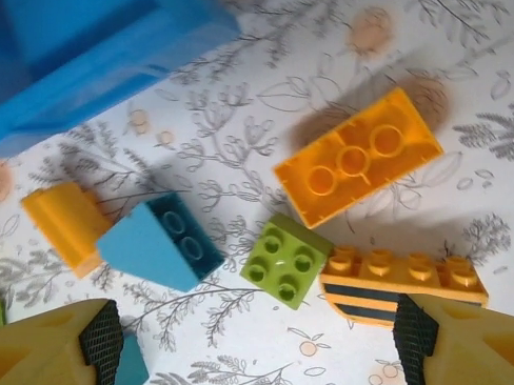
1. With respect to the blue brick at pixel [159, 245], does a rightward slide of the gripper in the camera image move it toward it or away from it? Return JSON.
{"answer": "away from it"}
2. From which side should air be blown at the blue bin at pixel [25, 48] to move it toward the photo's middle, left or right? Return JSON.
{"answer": "left"}
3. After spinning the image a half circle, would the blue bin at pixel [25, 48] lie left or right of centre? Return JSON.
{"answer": "right"}
